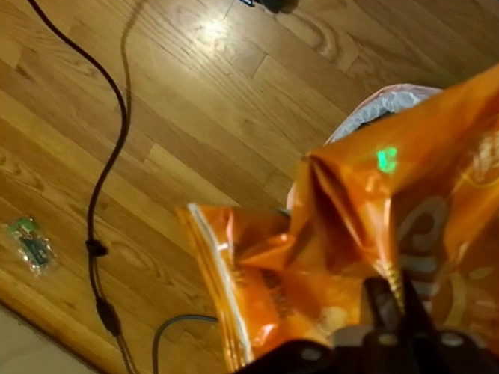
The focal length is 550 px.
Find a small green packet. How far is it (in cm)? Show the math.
Pixel: (31, 244)
Edge pixels: (17, 219), (46, 268)
Span in pixels = √((46 - 17)² + (268 - 219)²) = 57 px
Actual span ≈ 13.2 cm
Distance from the camera = focal length × actual span / span in pixels = 550 × 13.2 / 57 = 127.4 cm
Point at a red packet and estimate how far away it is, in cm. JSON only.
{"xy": [461, 206], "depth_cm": 15.0}
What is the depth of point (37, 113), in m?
1.175
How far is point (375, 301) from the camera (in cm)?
15.0
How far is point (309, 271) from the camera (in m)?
0.161
